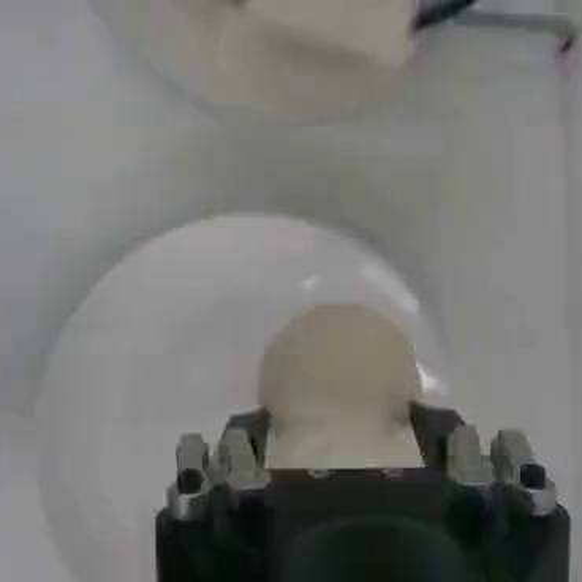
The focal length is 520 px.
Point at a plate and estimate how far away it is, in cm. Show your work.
Position in the image: (127, 396)
Edge pixels: (41, 484), (377, 256)
Span in the image = √((377 − 41)² + (484 − 256)²) = 406 px
Physical span ≈ 28.4 cm
Distance from the camera = focal length × physical span ÷ span in the image = 520 × 28.4 ÷ 406 = 36.4 cm
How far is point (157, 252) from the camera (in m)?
0.36
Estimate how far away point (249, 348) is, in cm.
37.6
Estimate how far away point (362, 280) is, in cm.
40.7
